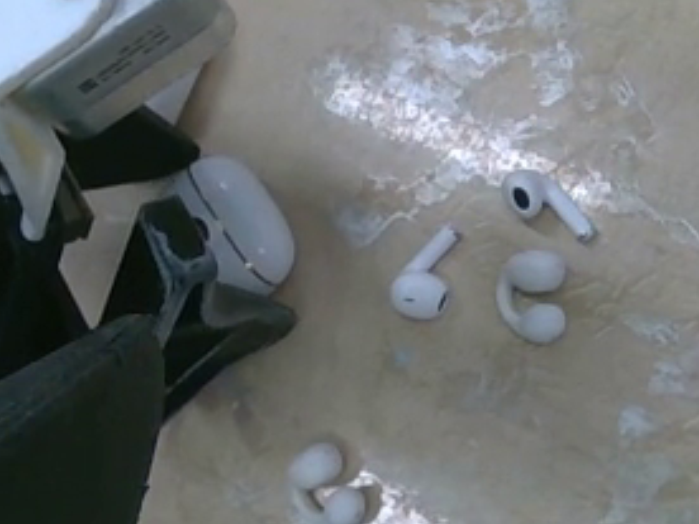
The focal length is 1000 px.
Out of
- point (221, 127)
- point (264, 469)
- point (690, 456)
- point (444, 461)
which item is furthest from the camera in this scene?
point (221, 127)

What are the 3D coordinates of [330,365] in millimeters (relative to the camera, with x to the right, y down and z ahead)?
(-6, 34, 330)

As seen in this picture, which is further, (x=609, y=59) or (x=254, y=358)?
(x=254, y=358)

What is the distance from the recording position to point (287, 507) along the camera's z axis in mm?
327

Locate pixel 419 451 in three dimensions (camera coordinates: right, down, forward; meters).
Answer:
(0.022, 0.059, 0.312)

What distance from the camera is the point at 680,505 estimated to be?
27.6 cm

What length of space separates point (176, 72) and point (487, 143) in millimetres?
140

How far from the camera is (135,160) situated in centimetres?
33.8

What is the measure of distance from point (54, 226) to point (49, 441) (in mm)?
119

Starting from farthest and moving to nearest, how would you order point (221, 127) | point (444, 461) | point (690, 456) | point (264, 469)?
point (221, 127) > point (264, 469) > point (444, 461) > point (690, 456)

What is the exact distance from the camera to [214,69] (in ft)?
1.222

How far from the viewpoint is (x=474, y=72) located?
12.89 inches

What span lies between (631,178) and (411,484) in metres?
0.116

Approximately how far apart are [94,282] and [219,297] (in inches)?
3.49

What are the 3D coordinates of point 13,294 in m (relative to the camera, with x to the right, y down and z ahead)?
(-0.076, 0.007, 0.237)

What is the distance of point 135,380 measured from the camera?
141 mm

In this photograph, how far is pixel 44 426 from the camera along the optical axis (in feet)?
0.365

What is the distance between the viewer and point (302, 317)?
0.337m

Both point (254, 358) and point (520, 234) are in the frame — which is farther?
point (254, 358)

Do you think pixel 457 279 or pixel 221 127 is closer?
pixel 457 279

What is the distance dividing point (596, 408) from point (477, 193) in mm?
78

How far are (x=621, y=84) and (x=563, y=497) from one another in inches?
5.03

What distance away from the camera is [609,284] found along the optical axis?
0.970 feet
